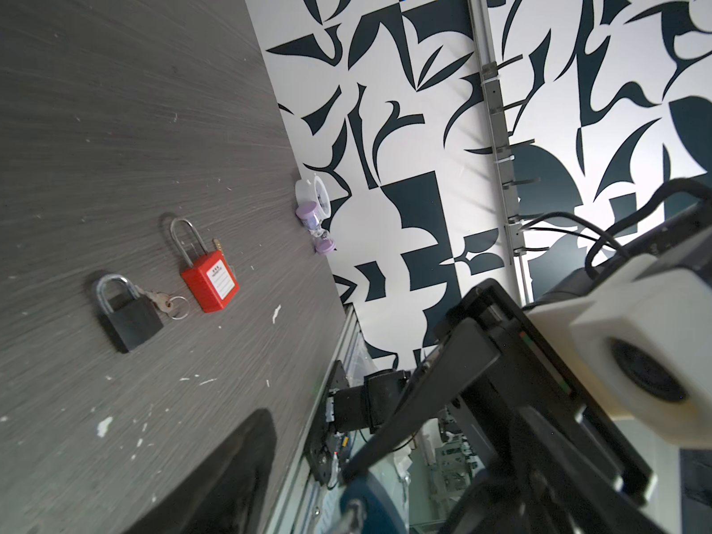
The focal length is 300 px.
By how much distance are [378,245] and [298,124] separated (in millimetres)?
323

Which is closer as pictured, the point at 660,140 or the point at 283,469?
the point at 283,469

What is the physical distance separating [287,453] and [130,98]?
0.392 m

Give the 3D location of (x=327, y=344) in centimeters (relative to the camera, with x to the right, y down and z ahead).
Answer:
(-5.0, 13.9, 59.2)

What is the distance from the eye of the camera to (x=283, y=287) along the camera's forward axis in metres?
0.478

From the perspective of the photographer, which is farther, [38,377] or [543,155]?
[543,155]

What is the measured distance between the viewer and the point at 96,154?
9.72 inches

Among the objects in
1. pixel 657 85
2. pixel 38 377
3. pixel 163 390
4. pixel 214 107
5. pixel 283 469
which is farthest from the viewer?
pixel 657 85

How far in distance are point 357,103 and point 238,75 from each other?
0.864 ft

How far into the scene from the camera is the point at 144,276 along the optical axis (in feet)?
0.863

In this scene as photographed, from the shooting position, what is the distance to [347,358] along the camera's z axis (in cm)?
67.8

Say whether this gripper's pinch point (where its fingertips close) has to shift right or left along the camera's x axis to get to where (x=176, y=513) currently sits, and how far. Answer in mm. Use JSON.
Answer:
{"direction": "left", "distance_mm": 47}

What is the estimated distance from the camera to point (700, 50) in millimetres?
518

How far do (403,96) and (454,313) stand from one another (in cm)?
60.8

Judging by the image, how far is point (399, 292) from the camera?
779 mm

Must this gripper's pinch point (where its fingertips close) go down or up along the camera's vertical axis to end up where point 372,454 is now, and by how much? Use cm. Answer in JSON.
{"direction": "down", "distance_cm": 1.8}

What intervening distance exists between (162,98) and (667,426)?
42.4cm

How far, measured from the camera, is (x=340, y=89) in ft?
2.159

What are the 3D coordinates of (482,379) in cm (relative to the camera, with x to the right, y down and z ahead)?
(6.6, 5.4, 14.8)

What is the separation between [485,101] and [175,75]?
1.836 ft

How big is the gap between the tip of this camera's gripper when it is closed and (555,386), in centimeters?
8.0

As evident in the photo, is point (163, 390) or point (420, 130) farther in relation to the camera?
point (420, 130)

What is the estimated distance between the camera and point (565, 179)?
0.630 m

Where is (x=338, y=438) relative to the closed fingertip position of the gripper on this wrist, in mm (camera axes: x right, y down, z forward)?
(-35, 217, 414)

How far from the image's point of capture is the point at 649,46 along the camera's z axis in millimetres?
533

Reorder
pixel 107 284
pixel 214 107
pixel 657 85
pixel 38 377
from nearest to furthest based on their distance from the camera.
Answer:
pixel 38 377 < pixel 107 284 < pixel 214 107 < pixel 657 85

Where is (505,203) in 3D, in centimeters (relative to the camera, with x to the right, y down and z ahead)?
(34.6, -13.7, 64.7)
